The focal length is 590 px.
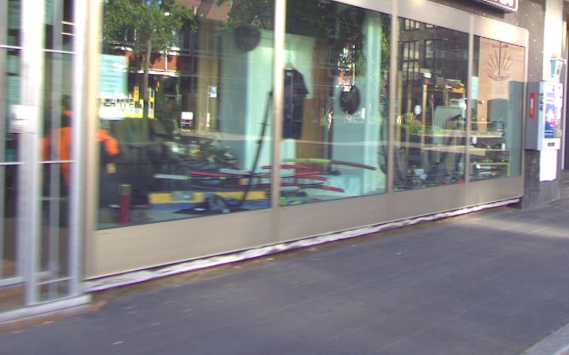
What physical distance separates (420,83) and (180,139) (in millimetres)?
4003

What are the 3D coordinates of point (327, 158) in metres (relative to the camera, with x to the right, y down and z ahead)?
(0.51, -0.22, 7.06)

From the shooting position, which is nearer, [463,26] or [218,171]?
[218,171]

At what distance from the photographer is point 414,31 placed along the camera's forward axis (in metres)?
9.80

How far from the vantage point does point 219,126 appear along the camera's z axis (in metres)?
6.51

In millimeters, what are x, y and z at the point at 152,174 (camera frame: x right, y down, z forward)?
(-1368, -32, 6150)

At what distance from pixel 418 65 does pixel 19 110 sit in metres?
8.13

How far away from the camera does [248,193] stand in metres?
5.63

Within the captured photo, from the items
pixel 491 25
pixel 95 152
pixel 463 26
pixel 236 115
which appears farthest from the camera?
pixel 491 25

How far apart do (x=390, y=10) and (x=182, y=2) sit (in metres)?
6.39

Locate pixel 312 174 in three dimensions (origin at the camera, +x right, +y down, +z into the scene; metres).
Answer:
(0.29, -0.03, 6.17)

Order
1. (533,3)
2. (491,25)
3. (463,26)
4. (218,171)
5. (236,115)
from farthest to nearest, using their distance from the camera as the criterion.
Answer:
(533,3)
(491,25)
(463,26)
(236,115)
(218,171)

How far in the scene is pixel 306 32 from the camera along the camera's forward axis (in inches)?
259

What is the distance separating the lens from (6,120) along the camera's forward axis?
3492mm

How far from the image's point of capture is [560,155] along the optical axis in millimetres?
12117

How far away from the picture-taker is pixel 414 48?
388 inches

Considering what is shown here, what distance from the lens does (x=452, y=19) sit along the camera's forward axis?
7.13 m

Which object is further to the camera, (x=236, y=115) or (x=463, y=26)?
(x=463, y=26)

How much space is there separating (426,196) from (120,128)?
3.58 metres

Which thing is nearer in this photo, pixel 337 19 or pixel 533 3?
pixel 337 19

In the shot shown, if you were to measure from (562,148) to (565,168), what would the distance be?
1941mm

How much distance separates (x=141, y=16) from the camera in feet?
32.9

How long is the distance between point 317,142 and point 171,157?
186cm
